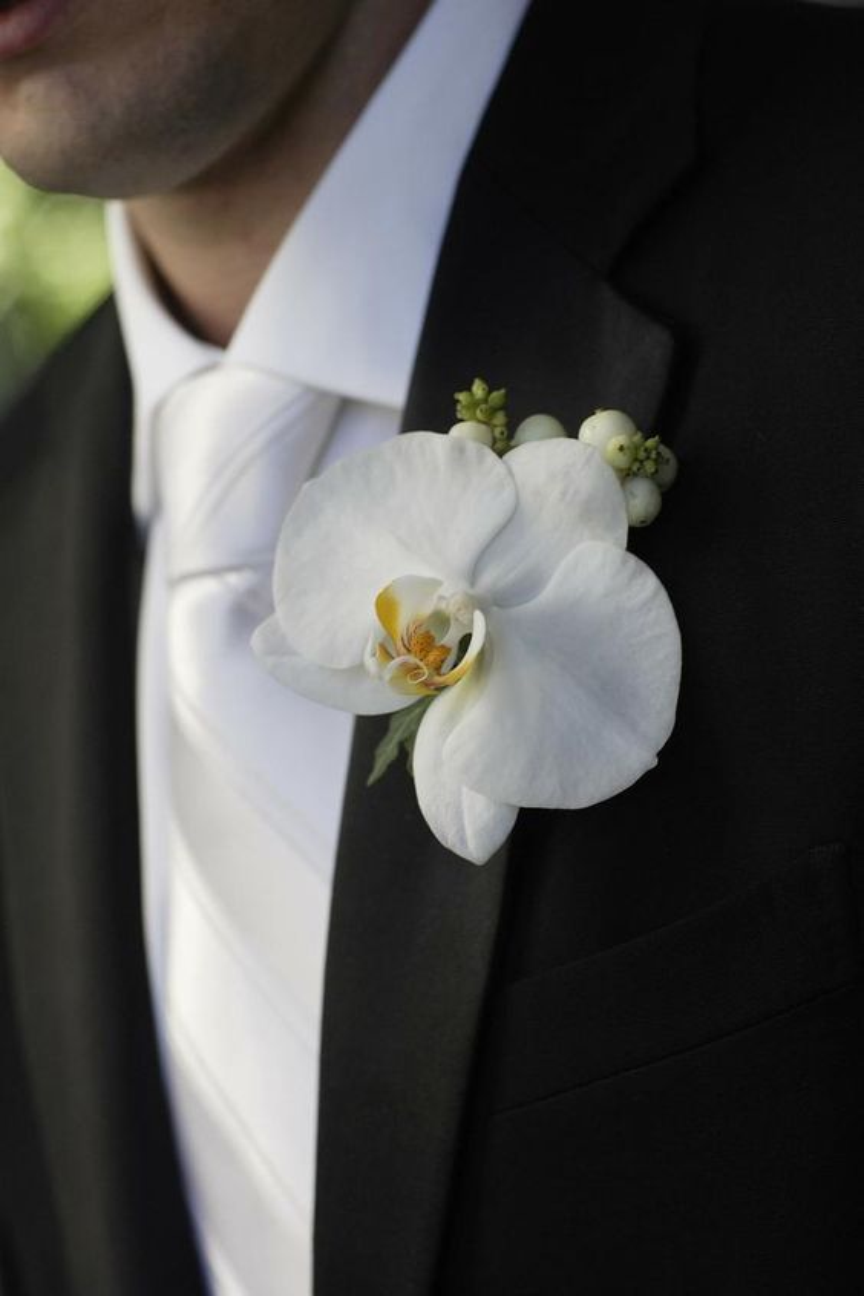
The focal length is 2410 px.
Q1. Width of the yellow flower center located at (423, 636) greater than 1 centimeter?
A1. yes

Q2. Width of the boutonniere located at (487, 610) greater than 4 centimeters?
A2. yes

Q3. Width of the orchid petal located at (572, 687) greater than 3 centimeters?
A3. yes

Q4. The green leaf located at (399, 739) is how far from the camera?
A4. Approximately 51.0 centimeters.

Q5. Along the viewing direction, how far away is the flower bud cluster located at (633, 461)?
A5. Close to 51.0 centimeters.

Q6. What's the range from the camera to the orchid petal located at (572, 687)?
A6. Depth: 48.2 centimeters.

